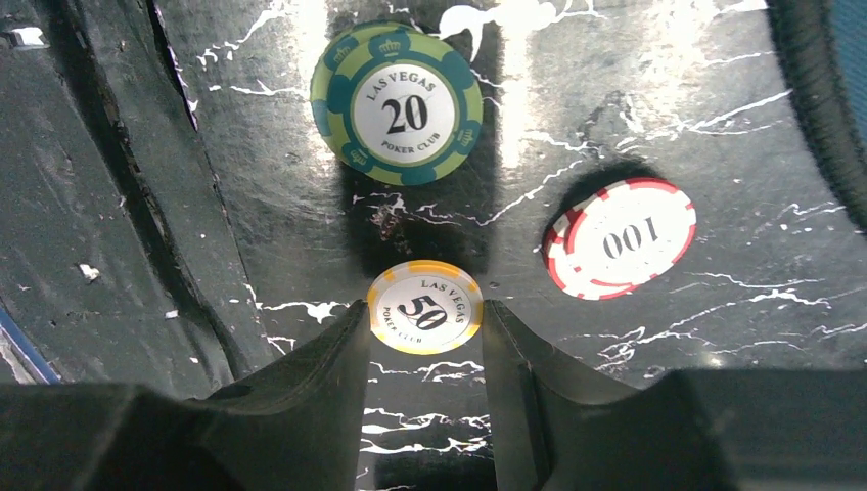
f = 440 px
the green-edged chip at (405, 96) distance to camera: 0.112 m
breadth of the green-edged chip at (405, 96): 0.040 m
